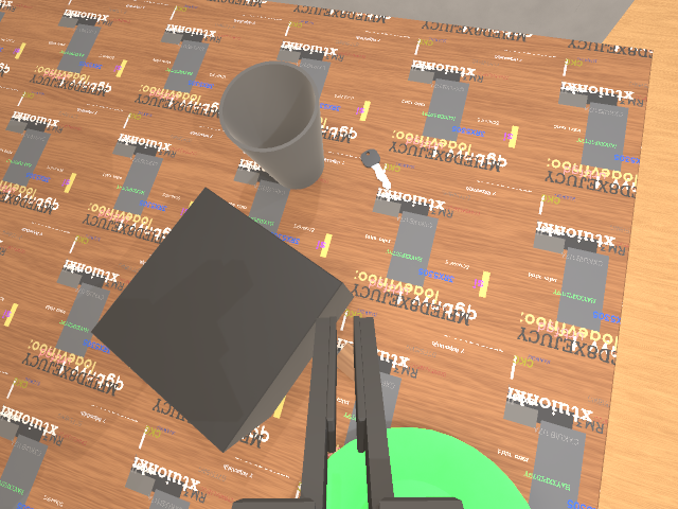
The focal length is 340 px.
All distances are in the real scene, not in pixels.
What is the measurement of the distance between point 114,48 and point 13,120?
0.150 meters

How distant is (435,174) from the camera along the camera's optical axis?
1.123ft

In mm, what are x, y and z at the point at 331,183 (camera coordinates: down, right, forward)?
(-72, -8, 354)

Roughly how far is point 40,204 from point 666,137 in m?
1.559

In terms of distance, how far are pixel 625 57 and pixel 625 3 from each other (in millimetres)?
169

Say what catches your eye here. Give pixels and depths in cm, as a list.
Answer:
- key (374,163): 34.9 cm
- cup (274,120): 33.1 cm
- block (346,361): 30.2 cm
- box (221,319): 23.5 cm

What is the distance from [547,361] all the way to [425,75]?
0.304 meters

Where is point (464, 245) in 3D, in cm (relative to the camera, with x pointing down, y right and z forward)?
(-0.9, 11.8, 32.3)

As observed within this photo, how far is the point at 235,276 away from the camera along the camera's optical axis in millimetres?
240

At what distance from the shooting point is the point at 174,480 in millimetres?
309

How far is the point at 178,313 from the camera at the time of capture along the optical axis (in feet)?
0.786

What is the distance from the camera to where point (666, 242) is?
100.8 centimetres

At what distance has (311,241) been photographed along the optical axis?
1.124 feet

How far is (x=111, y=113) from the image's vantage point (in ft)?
1.334

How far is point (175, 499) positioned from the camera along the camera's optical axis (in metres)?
0.306
